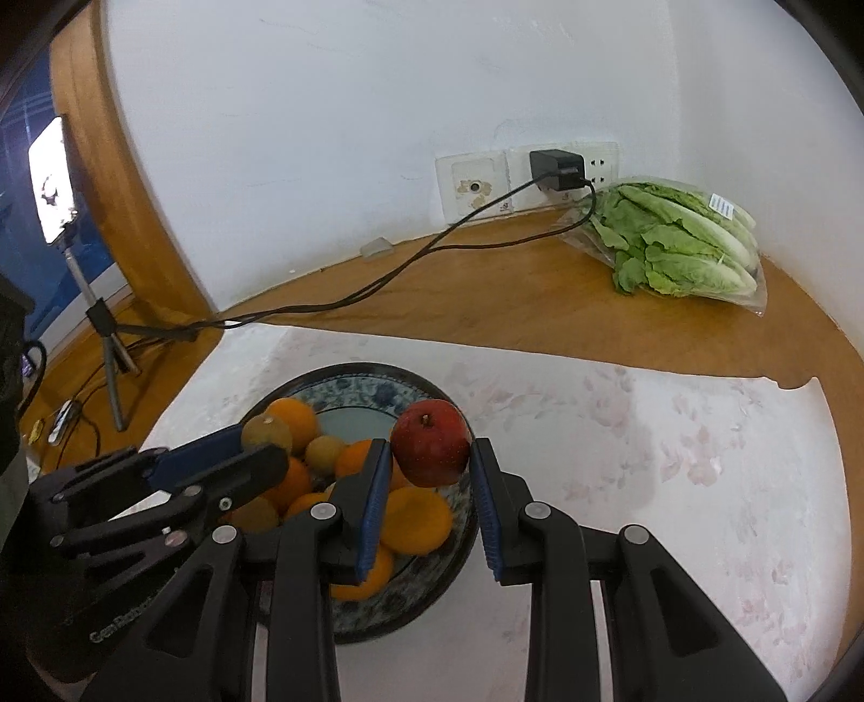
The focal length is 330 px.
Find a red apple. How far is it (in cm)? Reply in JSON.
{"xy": [430, 434], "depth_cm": 11.1}
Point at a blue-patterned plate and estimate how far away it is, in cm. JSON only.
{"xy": [358, 400], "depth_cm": 21.8}
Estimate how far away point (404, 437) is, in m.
0.113
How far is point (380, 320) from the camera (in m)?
0.293
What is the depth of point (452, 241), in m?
0.373
